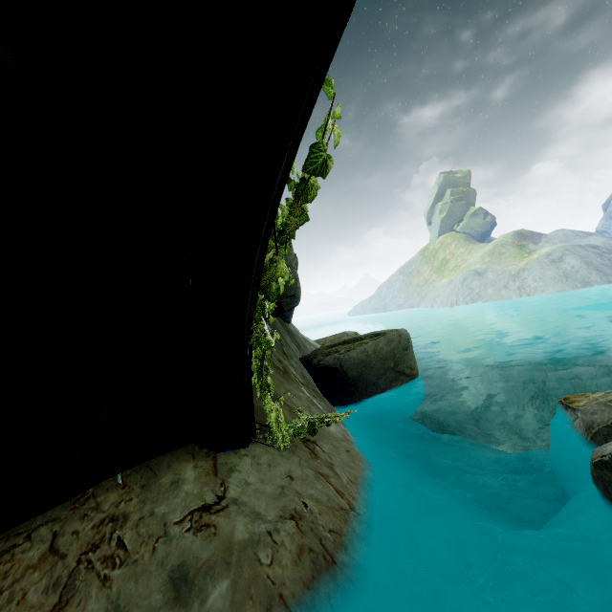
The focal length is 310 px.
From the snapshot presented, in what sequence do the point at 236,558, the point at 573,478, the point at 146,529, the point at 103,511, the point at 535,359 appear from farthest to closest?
the point at 535,359 > the point at 573,478 > the point at 103,511 > the point at 146,529 > the point at 236,558

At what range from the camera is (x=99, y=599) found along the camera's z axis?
2.72 metres

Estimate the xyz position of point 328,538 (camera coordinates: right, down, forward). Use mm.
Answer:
(238, 2463, 3236)

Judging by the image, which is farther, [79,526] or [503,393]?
[503,393]

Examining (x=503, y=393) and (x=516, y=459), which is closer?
(x=516, y=459)

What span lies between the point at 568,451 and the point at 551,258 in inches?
1365

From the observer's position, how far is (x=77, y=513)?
3.37m

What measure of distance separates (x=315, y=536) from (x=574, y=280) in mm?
36174

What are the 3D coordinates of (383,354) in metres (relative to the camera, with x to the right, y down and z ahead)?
(2.12, 1.32, 8.34)

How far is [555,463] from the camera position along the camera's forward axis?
5.52 m

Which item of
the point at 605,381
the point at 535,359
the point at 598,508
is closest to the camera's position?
the point at 598,508

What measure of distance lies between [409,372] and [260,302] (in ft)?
23.0

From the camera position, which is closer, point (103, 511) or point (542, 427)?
point (103, 511)

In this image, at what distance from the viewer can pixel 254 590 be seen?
2.74 m

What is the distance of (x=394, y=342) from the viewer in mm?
8695

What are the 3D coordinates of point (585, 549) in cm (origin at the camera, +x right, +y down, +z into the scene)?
(294, 256, 322)

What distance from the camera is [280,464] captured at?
4016 mm

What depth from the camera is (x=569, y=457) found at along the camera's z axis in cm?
495

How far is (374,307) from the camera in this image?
61.2 metres

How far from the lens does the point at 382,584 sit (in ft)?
10.1

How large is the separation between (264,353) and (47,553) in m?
2.90

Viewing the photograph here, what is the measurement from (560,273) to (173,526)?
3778cm

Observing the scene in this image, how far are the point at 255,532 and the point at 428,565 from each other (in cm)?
194
